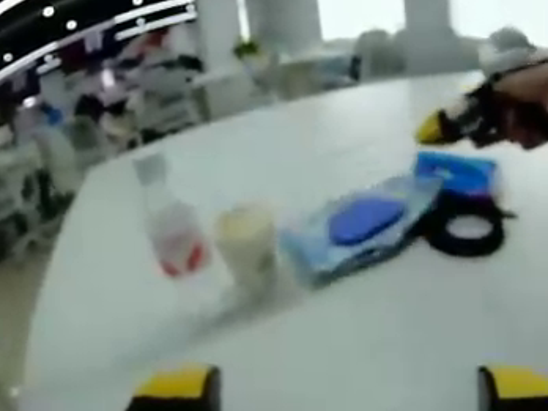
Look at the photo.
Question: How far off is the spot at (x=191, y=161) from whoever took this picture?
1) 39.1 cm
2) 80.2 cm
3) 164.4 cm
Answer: 2) 80.2 cm

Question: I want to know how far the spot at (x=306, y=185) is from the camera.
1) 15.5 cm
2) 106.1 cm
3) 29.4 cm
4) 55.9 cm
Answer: 4) 55.9 cm

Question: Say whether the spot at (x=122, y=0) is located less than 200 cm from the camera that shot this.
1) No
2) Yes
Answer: 1) No

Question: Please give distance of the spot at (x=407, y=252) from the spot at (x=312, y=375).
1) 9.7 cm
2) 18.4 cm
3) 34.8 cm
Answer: 2) 18.4 cm

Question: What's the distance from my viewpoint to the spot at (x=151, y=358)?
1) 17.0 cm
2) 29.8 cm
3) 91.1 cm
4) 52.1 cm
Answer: 2) 29.8 cm

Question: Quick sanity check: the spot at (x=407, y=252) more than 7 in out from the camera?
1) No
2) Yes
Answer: 2) Yes

